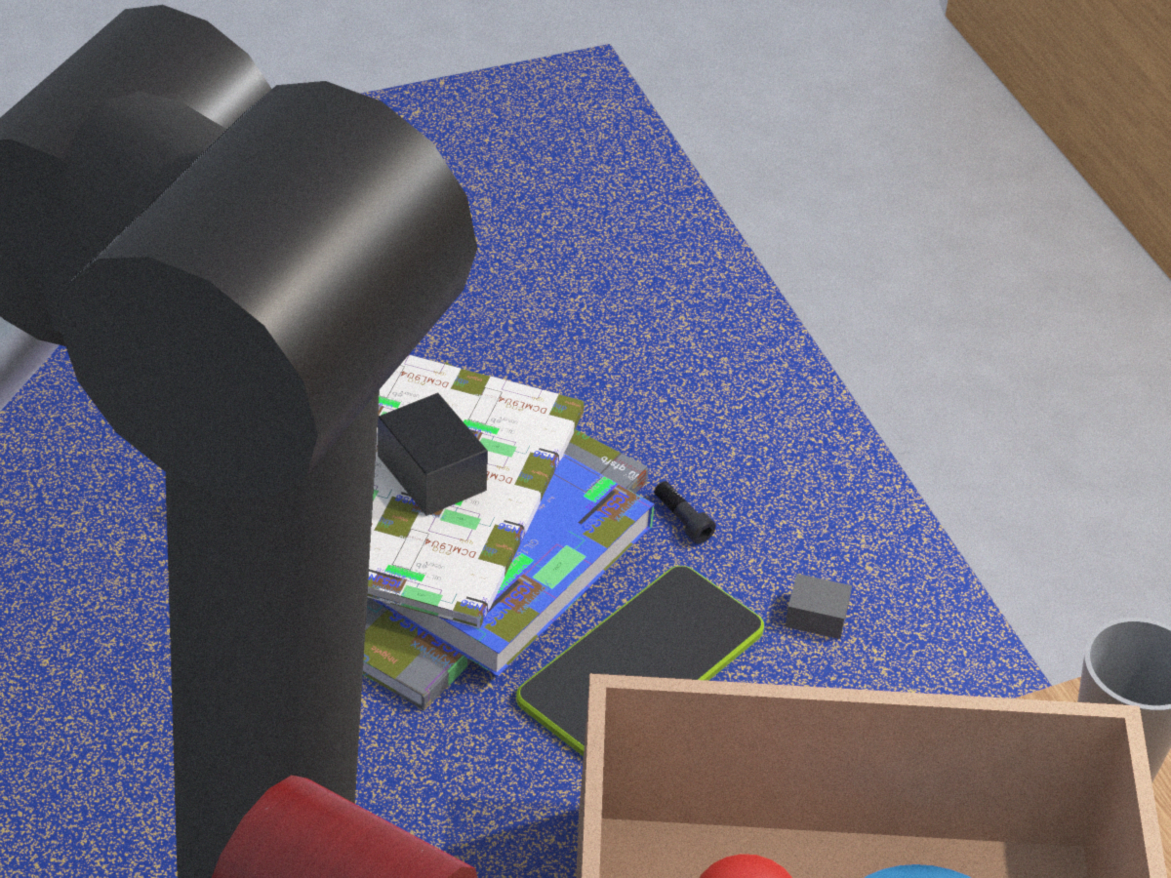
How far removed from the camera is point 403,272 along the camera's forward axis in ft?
2.732

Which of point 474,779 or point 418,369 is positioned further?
point 418,369

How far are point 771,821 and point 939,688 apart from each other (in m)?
0.157

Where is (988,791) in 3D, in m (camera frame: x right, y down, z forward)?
(0.226, 0.198, 1.395)

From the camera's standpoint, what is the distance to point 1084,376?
3.043m

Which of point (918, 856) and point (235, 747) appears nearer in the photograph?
point (235, 747)

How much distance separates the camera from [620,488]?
5.149ft

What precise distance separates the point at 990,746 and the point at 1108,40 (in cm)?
199.0

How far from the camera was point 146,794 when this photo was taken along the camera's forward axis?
4.671ft

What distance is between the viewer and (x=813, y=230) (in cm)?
321.6

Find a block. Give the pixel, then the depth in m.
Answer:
(818,606), 1.528 m

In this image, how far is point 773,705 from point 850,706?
0.042m

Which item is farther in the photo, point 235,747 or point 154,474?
point 154,474

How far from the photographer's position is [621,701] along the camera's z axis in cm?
135.1

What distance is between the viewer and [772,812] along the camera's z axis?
4.642 feet

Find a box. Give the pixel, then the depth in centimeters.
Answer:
(432, 454), 151.6 centimeters

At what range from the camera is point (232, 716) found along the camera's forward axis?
3.174 ft

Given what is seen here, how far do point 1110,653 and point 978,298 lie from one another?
1749mm

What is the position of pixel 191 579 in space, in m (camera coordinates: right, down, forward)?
(-0.147, 0.052, 0.924)
